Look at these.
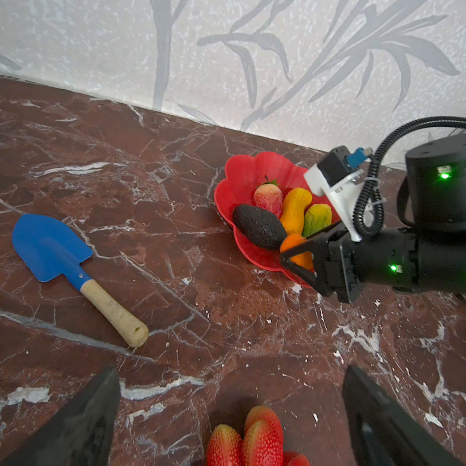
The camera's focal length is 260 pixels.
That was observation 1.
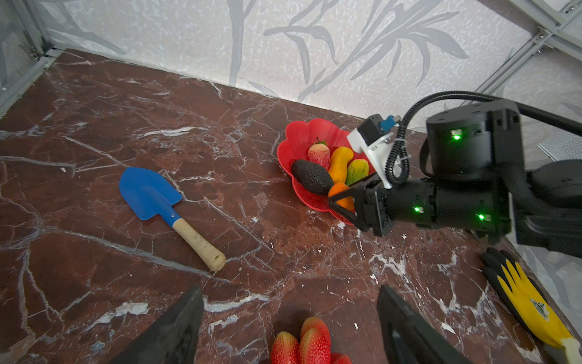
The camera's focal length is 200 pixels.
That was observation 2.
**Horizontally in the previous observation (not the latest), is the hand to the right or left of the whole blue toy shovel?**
right

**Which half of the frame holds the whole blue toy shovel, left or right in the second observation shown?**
left

